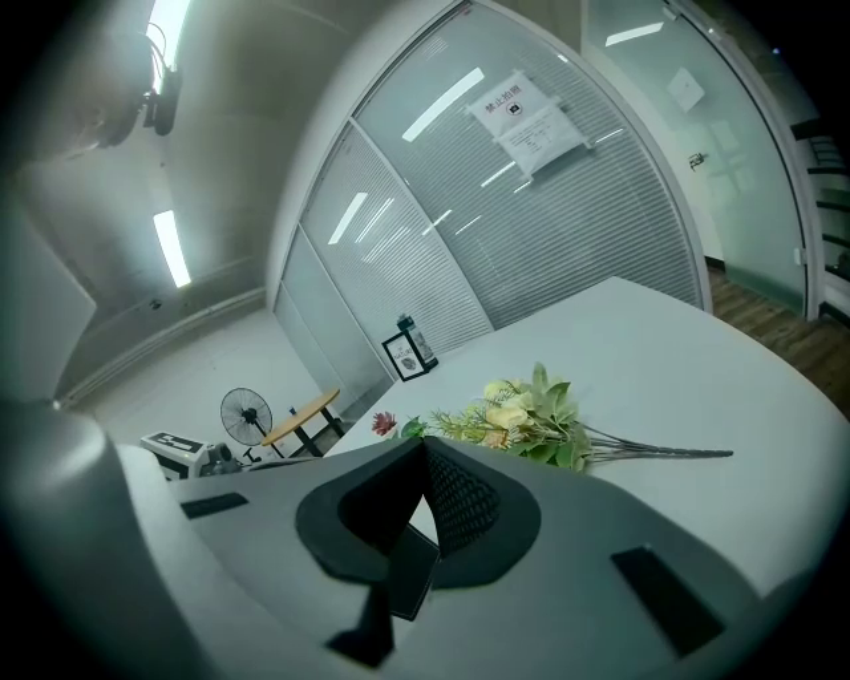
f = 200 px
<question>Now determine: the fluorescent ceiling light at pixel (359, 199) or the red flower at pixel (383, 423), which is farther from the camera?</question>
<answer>fluorescent ceiling light</answer>
